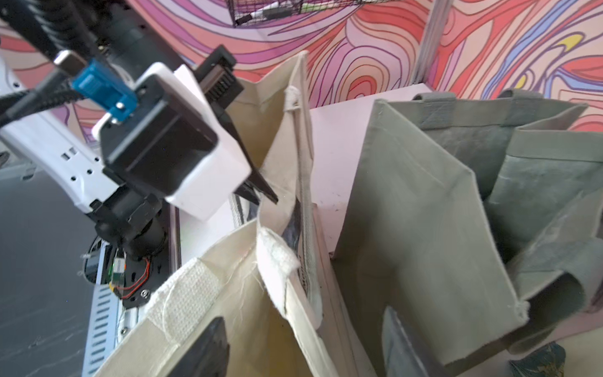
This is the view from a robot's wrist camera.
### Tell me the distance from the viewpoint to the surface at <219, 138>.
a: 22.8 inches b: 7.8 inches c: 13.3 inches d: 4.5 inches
d

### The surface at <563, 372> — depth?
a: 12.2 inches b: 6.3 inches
a

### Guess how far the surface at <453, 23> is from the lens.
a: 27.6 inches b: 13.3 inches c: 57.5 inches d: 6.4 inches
a

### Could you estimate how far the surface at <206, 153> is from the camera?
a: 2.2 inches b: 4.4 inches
b

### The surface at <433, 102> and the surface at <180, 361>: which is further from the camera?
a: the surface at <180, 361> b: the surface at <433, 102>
b

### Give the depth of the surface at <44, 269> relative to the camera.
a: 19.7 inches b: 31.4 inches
a

